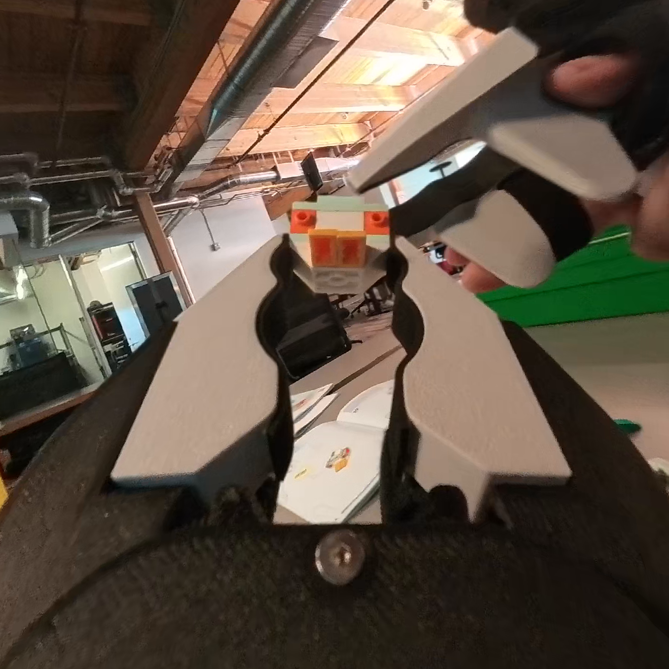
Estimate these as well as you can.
0.4 m — is the surface at 412,221 closer than that to the camera?
yes
How far off is the surface at 486,285 from whoever took this picture?
0.179 m
Range to the surface at 316,299?
2.479 m
Would you say the surface at 569,157 sits under 0.05 m away from the camera?
no
how far the surface at 412,221 from the surface at 254,93
3.926 m
Let me know the depth of the surface at 619,220.
0.154 m
Camera-to-surface at 52,535 range?
0.061 m
i need the depth for the surface at 254,93
3.373 m
